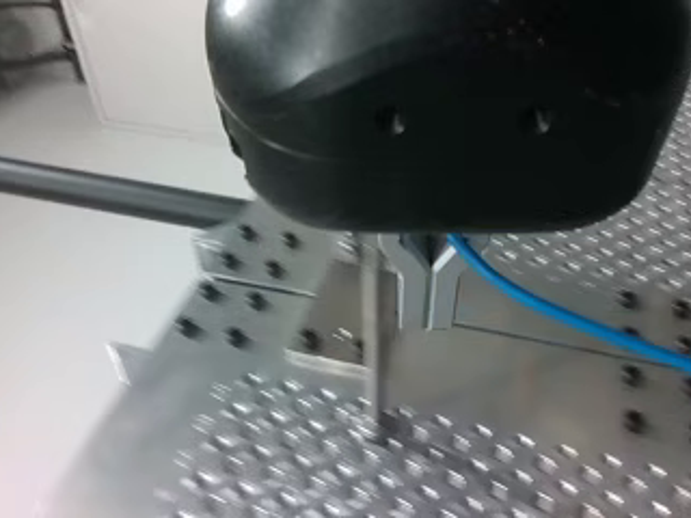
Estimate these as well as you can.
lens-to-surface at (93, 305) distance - 1.42 m
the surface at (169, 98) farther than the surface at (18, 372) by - 0.53 m
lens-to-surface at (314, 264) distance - 0.42 m
